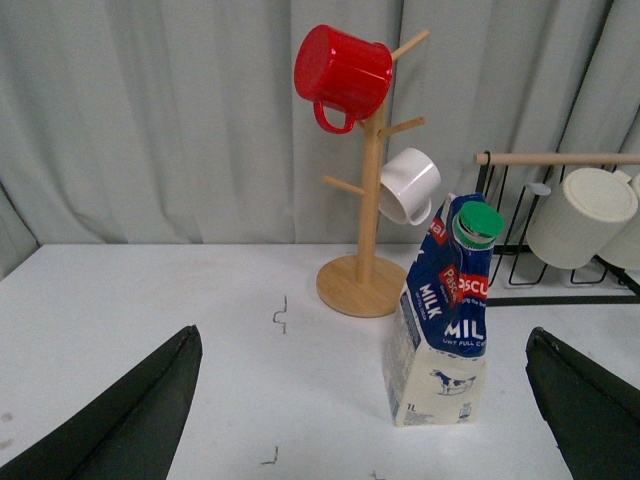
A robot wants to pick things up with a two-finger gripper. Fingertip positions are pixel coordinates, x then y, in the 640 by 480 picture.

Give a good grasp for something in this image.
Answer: [[414, 221], [522, 248]]

